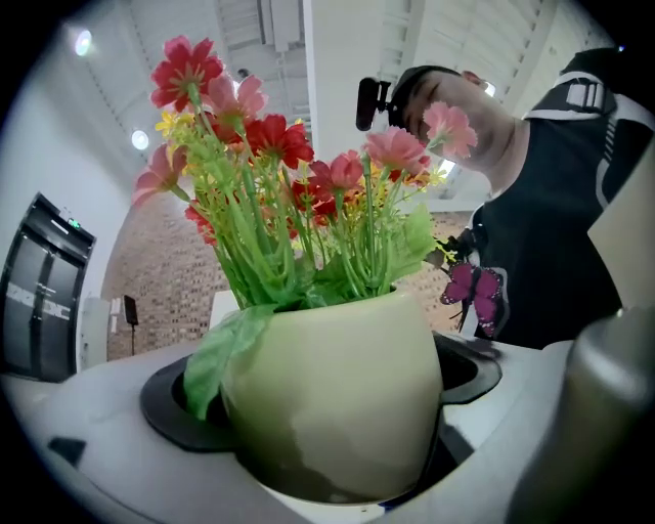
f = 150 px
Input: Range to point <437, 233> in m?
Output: 1.97 m
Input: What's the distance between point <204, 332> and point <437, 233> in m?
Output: 3.28 m
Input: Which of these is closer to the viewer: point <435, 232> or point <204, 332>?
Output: point <204, 332>
